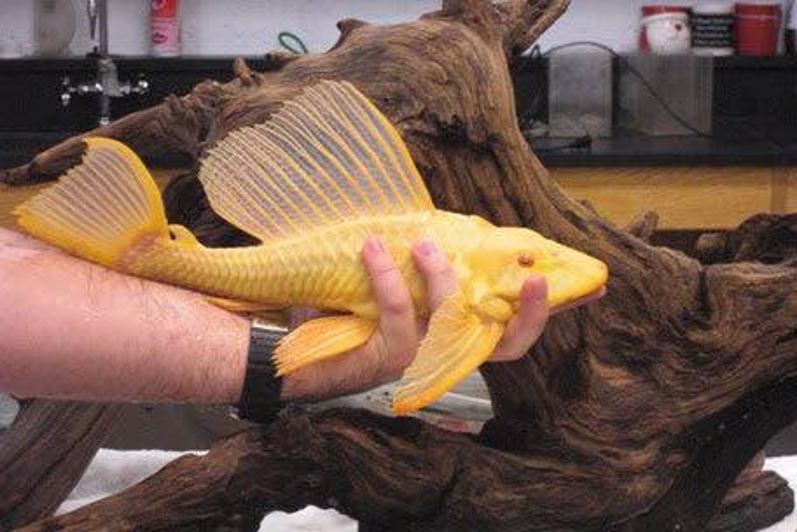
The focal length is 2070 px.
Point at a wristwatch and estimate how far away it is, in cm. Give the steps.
Location: (261, 375)
Opposite edges: (257, 422), (266, 322)
Apparent size = sqrt((266 - 257)^2 + (422 - 322)^2) = 100 px
Actual size ≈ 6.8 cm
Depth = focal length * actual size / apparent size = 2070 * 6.8 / 100 = 140.8 cm
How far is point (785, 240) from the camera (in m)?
1.776
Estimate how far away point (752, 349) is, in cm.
168.3
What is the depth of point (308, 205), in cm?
135.9
